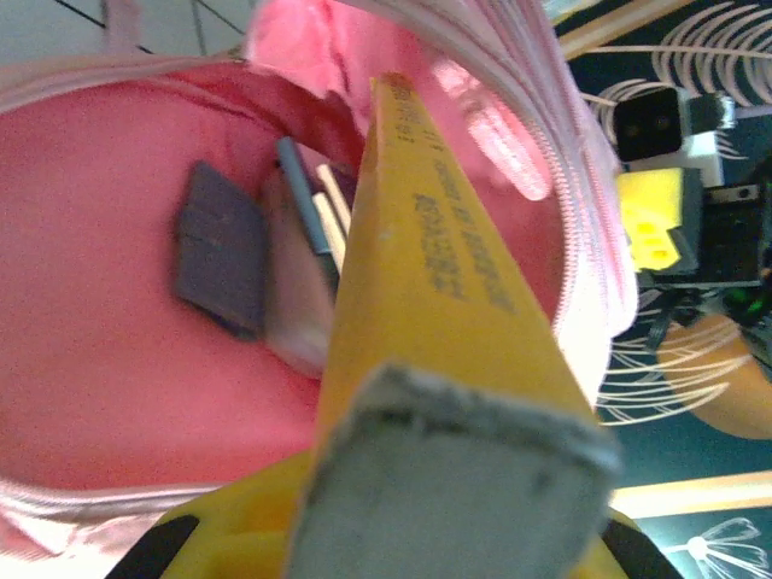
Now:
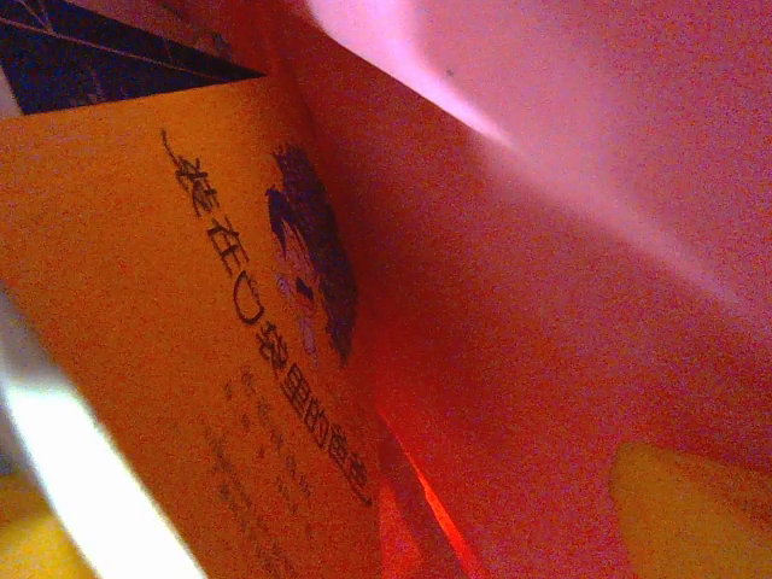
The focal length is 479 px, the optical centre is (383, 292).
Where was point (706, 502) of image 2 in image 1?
on the gripper
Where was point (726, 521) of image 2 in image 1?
on the gripper
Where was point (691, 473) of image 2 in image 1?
on the gripper
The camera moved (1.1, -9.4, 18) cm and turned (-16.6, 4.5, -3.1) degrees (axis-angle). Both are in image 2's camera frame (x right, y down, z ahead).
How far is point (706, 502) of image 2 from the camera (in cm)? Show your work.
Match in image 1: it moves with the camera, so can't triangulate
Depth ≈ 6.8 cm
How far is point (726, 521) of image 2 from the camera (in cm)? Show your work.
Match in image 1: it moves with the camera, so can't triangulate
Depth ≈ 6.4 cm
